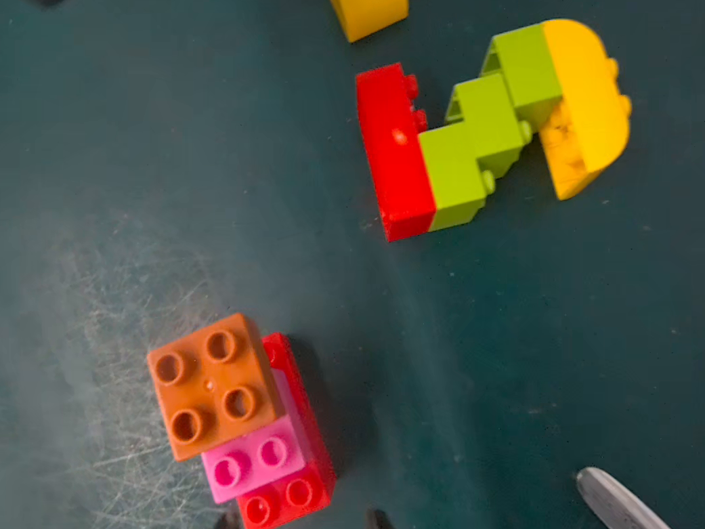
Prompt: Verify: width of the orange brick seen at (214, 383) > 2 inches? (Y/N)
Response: N

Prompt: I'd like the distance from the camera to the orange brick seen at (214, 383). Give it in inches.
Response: Approximately 5.3 inches

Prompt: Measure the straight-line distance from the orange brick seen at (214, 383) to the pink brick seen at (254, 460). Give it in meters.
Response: Approximately 0.029 meters

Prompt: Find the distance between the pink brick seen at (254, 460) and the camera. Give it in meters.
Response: Approximately 0.145 meters

